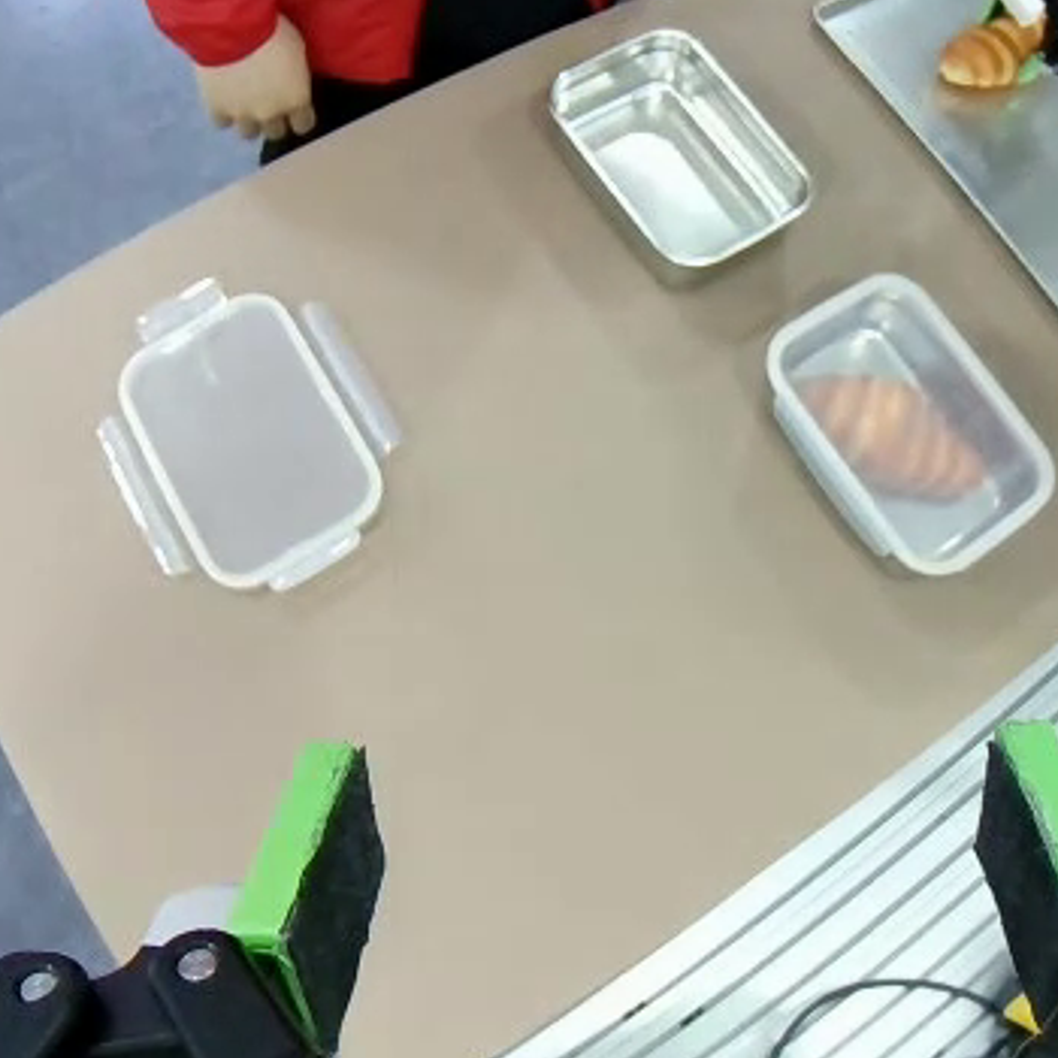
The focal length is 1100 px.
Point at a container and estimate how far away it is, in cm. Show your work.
Location: (690, 170)
Opposite edges: (605, 204), (746, 94)
Size in pixels = √((746 − 605)² + (204 − 94)²) = 179 px
Real size ≈ 13.2 cm
Depth = focal length × real size ÷ size in pixels = 1100 × 13.2 ÷ 179 = 81.1 cm
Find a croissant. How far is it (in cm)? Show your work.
Location: (884, 427)
Opposite edges: (841, 377), (948, 499)
Size in pixels = √((948 − 841)² + (499 − 377)²) = 162 px
Real size ≈ 11.3 cm
Depth = focal length × real size ÷ size in pixels = 1100 × 11.3 ÷ 162 = 76.7 cm
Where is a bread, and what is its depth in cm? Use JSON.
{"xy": [986, 55], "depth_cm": 83.8}
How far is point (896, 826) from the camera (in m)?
0.80
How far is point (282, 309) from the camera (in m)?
0.71
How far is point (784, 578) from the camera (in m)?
0.71
